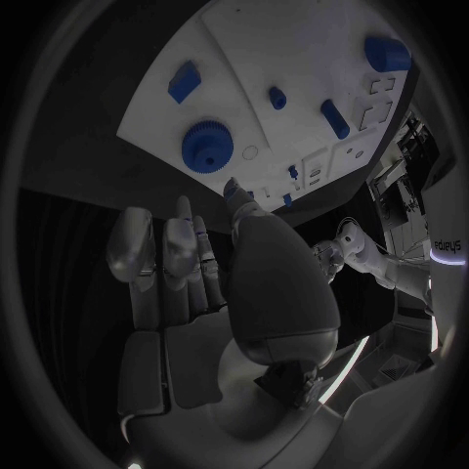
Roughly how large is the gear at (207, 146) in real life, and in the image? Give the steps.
Physical size ≈ 5.1 cm
Edge pixels: (207, 120), (207, 173)
Apparent size = 173 − 120 = 53 px
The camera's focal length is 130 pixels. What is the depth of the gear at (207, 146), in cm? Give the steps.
Distance = focal length × physical size / apparent size = 130 × 5.1 / 53 = 12.5 cm
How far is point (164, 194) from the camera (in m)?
0.200
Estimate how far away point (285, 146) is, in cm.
15.3
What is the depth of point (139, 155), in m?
0.123
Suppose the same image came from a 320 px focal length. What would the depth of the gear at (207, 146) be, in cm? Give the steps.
Distance = focal length × physical size / apparent size = 320 × 5.1 / 53 = 30.8 cm
